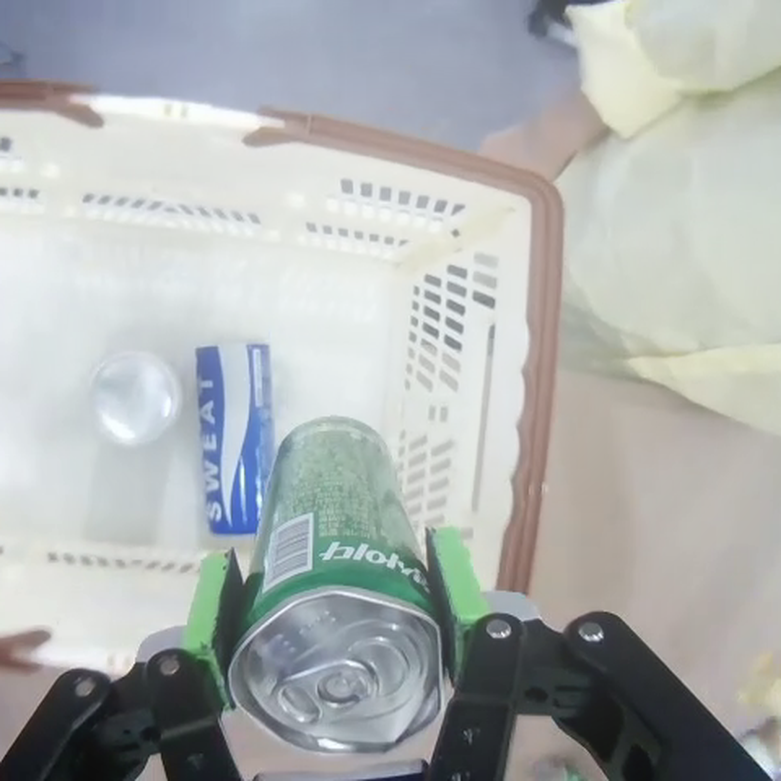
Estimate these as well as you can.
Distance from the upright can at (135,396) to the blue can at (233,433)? Around 7.4 cm.
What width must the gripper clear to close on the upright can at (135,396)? Looks like 6.3 cm.
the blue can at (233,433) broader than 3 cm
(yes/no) Yes
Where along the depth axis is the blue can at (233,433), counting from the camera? 39.1 cm, roughly.
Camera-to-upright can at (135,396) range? That's 39.6 cm.
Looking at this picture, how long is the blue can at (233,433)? I make the blue can at (233,433) about 12.8 cm.
